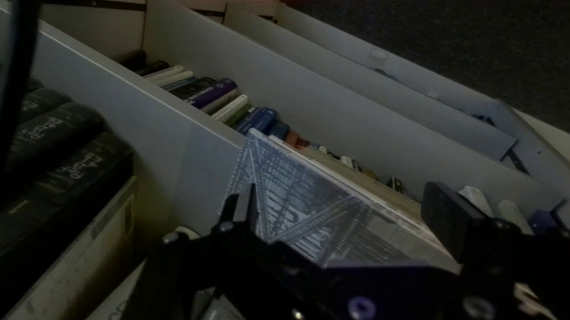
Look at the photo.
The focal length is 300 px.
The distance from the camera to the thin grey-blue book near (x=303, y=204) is 8.3in.
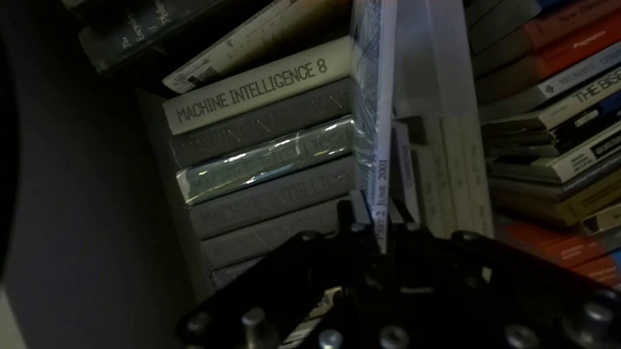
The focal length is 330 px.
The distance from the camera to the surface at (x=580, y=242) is 15.4in.
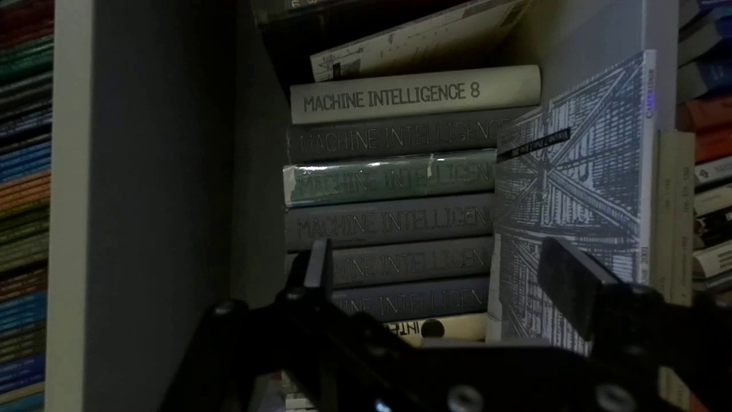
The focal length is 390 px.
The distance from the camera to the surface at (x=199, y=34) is 16.4in.
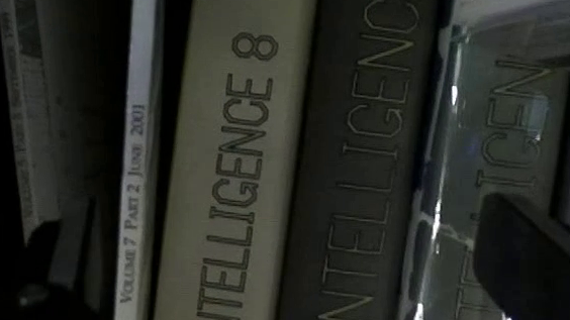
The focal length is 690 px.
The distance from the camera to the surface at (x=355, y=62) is 9.2in.
